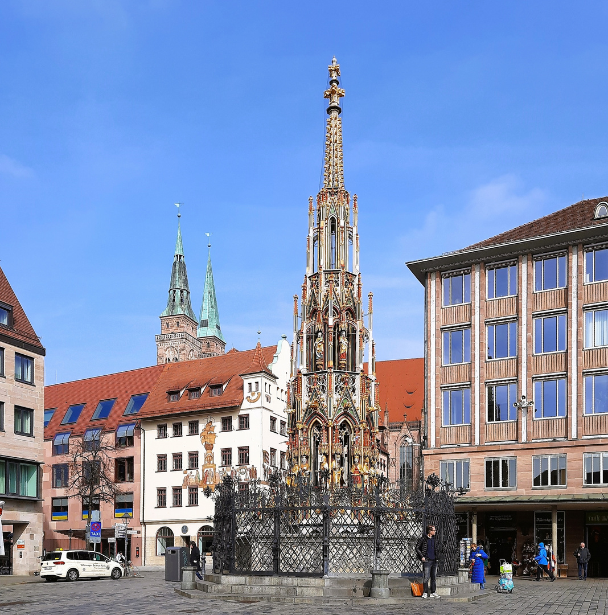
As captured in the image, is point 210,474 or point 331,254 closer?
point 331,254

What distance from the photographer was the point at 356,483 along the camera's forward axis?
24.8 m

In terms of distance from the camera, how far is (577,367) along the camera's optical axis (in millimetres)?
36844

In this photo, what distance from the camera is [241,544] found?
906 inches

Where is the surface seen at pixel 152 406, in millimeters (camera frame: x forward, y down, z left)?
(59344, 6716, 10257)

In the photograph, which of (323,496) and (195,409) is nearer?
(323,496)

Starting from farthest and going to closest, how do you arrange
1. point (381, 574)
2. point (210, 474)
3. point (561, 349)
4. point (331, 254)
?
point (210, 474) → point (561, 349) → point (331, 254) → point (381, 574)

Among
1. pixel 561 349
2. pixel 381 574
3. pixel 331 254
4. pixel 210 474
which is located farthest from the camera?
pixel 210 474

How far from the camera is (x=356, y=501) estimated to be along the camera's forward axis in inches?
867

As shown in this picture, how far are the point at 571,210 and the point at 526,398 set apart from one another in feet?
31.5

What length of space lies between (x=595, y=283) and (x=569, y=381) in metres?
4.34

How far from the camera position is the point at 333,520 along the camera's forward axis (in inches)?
867

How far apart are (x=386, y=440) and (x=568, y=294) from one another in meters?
43.4

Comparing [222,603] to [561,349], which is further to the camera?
[561,349]

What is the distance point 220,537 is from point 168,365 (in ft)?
136

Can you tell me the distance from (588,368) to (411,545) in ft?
57.3

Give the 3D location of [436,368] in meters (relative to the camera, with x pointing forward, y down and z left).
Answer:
(40.62, 2.81, -6.13)

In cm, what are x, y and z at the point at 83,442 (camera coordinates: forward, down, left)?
(5694, 877, 1431)

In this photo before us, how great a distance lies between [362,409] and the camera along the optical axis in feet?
85.7

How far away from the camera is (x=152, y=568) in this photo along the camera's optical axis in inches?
1972

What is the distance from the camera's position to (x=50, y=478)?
60.2m

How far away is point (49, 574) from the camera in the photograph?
3428 centimetres

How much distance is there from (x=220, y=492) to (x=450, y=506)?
21.0ft
